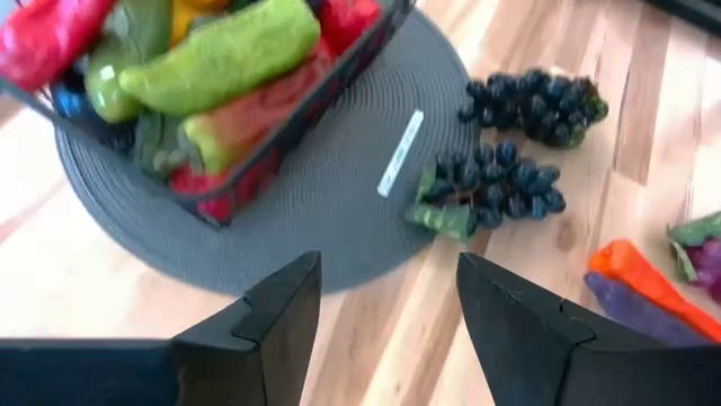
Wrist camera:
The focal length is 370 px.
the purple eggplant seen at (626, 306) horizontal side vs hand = Right
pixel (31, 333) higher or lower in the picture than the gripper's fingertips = Lower
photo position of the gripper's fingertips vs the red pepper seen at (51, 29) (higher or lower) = Lower
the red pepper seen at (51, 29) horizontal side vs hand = Left
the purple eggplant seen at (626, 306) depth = 29.2 cm
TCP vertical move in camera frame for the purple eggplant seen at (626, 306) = Down
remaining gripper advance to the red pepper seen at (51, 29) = 14.5 cm
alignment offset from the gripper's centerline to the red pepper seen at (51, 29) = 19.9 cm to the left; 8.1 cm up
